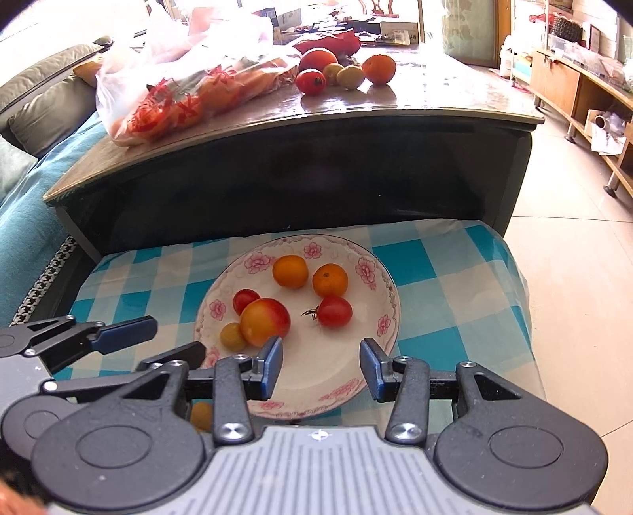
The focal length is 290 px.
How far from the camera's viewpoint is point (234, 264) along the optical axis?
11.50 inches

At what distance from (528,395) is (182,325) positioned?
31.3 cm

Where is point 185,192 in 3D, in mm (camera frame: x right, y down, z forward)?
(-156, -95, 303)

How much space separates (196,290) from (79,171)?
0.264 m

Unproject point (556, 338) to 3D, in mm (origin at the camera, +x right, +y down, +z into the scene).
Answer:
(481, 129, 449)

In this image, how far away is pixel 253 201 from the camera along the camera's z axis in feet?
1.033

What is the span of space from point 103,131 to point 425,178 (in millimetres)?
656

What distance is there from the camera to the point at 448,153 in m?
0.250

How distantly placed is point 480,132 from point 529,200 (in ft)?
2.179

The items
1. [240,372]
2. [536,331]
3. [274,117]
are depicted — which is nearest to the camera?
[240,372]

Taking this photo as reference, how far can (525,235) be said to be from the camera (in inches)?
24.19

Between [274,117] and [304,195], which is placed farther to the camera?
[304,195]

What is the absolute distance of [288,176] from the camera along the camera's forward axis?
0.287m

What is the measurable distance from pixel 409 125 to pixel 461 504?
0.858 feet

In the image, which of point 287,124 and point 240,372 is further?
point 287,124

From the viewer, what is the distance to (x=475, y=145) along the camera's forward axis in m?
0.239

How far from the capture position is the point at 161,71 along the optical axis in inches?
9.18

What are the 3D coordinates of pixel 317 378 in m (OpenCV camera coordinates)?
(-0.002, 0.084, 0.231)

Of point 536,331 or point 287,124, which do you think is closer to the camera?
point 287,124

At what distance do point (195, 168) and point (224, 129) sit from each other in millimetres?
64

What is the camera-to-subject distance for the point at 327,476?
4.5 cm

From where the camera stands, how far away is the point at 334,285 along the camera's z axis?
0.260 metres

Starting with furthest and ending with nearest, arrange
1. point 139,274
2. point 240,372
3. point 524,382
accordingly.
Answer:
point 139,274 → point 524,382 → point 240,372
